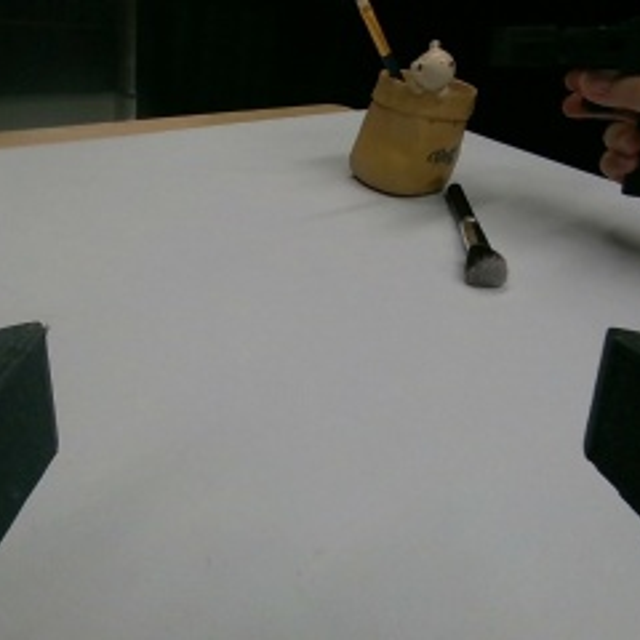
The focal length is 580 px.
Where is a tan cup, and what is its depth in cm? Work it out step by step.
Position in the image: (412, 129)
Edge pixels: (391, 194), (426, 90)
Size in pixels = √((426 − 391)² + (194 − 90)²) = 110 px
Real size ≈ 7.5 cm
Depth = focal length × real size ÷ size in pixels = 580 × 7.5 ÷ 110 = 39.5 cm
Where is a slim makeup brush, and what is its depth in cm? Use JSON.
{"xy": [486, 270], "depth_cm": 32.8}
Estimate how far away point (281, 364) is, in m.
0.246
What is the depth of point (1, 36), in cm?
155.5
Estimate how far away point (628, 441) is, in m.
0.082
